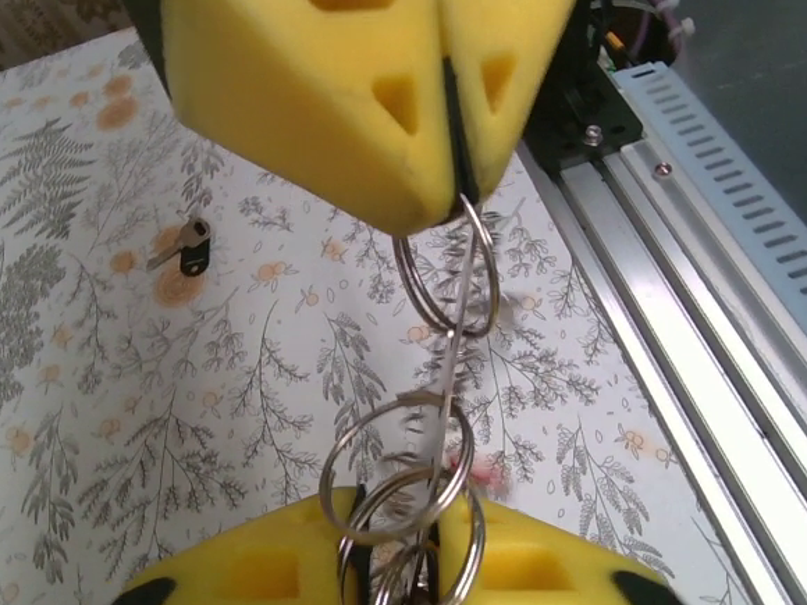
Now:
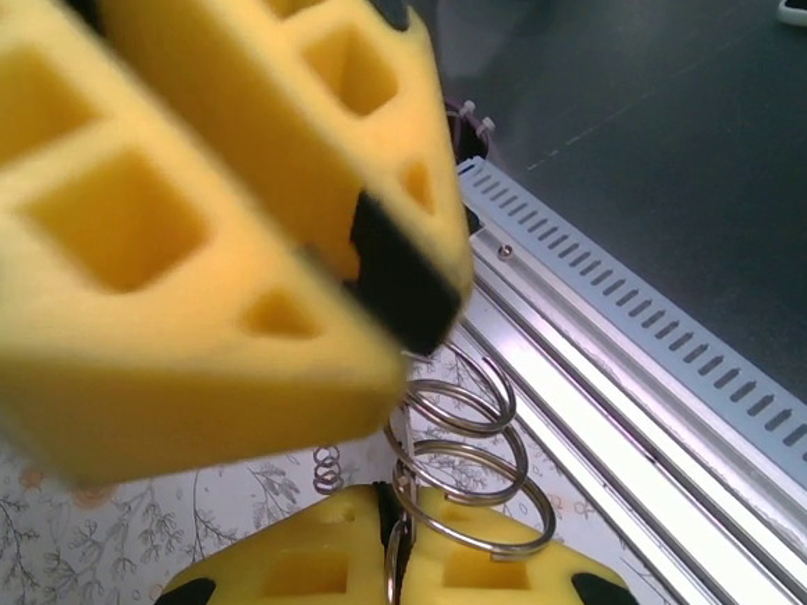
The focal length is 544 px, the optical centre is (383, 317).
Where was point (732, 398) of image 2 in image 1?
out of view
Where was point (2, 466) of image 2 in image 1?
[98, 246]
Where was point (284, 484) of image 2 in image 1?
[356, 339]
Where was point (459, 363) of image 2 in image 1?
[574, 273]
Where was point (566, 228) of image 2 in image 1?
[743, 163]
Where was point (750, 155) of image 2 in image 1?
out of view
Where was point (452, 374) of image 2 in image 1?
[562, 282]
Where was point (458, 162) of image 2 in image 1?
[634, 63]
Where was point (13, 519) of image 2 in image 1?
[97, 296]
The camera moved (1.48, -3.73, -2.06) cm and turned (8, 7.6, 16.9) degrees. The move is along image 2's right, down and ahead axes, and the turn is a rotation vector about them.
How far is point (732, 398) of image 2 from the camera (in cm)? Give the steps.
Same point in image 1: out of view, so can't triangulate
Depth ≈ 31.2 cm
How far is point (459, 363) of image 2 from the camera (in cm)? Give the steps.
Same point in image 1: (574, 273)
Lens distortion: small
Corrected for the turn = (574, 273) rotated by (-8, -7.6, -16.9) degrees = (487, 307)
Shift in y = 307 − 363 = -56 px
Pixels from centre = 307 − 317 = -10 px
Depth = (focal length × move down − pixels from centre × move ahead) ÷ shift = (544 × (-3.73) − (-10) × (-2.06)) ÷ (-56) = (-2029.12 − 20.6) ÷ (-56) = -2049.72 ÷ (-56) = 36.6 cm
